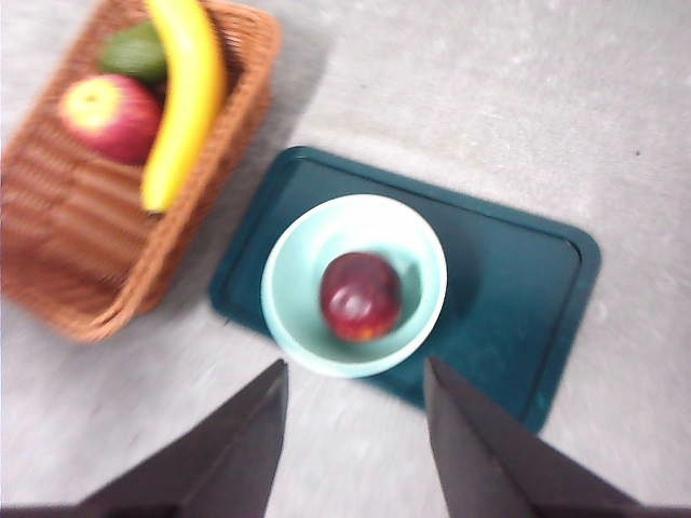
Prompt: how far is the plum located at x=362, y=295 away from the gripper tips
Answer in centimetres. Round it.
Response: Around 18 cm, I'd say.

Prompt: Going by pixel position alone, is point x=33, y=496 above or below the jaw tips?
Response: In the photo, point x=33, y=496 is below the jaw tips.

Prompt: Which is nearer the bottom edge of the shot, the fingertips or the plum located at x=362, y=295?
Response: The fingertips are closer to the bottom edge than the plum located at x=362, y=295.

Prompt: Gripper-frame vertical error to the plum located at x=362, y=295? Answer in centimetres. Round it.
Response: The gripper should go 6 cm down.

